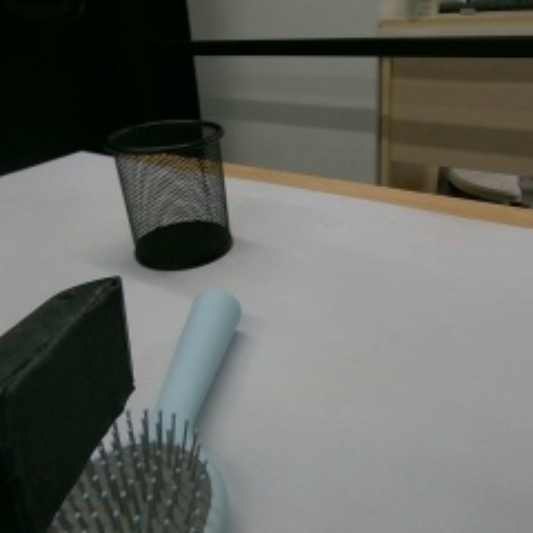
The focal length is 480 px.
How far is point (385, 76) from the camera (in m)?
1.454
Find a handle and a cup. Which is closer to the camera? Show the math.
Handle: pixel (212, 323), depth ≈ 27.1 cm
Cup: pixel (169, 163), depth ≈ 33.8 cm
Comparison: 27.1 < 33.8
Closer: handle
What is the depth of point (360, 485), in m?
0.203
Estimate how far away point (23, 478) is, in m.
0.063
